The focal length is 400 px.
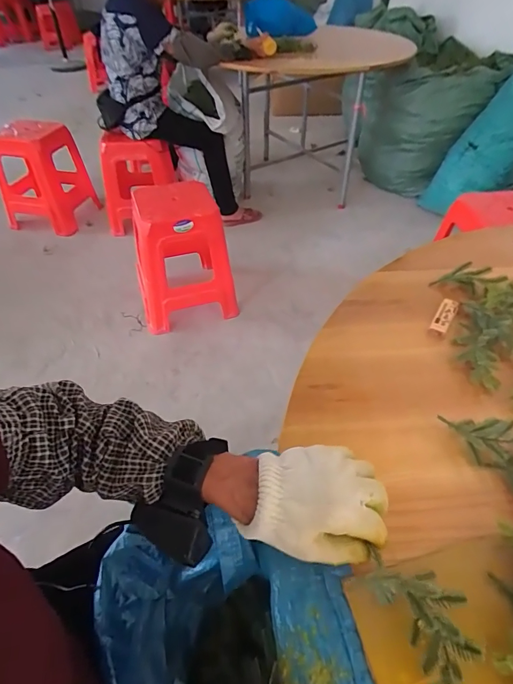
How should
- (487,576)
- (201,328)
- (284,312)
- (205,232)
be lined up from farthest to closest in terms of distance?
(284,312), (201,328), (205,232), (487,576)

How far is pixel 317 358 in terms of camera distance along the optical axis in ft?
1.728

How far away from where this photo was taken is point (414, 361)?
0.524 meters

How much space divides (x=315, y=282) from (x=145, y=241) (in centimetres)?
79.7

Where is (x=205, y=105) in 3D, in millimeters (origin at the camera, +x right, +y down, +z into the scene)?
(-220, -1031, 1750)

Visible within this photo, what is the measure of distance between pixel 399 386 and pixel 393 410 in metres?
0.040

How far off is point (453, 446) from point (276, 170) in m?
2.323

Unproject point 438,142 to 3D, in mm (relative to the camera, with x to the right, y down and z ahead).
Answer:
(1060, -1159, 2337)

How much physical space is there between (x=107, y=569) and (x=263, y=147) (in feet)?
8.795

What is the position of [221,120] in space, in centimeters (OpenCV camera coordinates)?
(-15.8, -99.9, 180.9)

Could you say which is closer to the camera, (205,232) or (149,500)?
(149,500)

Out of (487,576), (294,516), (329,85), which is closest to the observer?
(294,516)

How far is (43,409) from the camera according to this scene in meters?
0.352

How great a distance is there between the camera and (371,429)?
17.65 inches

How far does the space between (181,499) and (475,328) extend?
1.497ft

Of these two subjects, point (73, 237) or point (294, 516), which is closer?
point (294, 516)

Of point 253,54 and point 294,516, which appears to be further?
point 253,54

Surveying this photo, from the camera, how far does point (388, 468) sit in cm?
41.8

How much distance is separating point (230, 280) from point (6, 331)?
94.5cm

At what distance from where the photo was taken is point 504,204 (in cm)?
149.2

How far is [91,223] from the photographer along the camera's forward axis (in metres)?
2.036

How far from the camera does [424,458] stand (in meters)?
0.426

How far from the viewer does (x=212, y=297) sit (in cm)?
157.9
